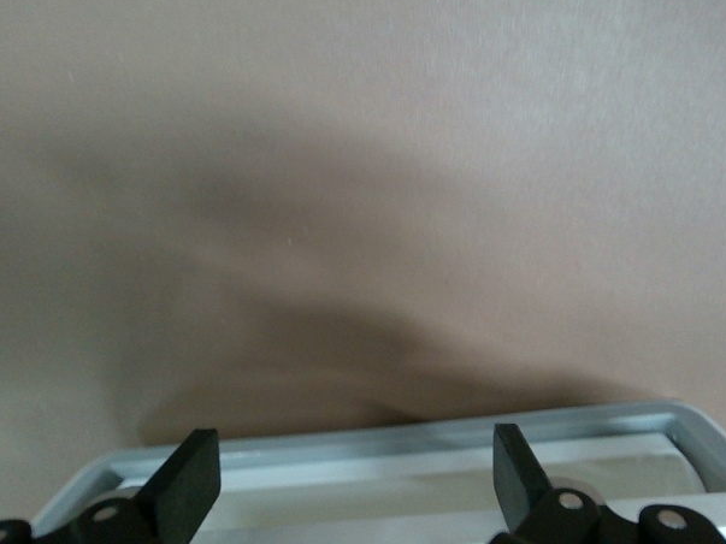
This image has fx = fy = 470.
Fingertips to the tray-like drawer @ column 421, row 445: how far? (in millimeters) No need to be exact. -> 52 mm
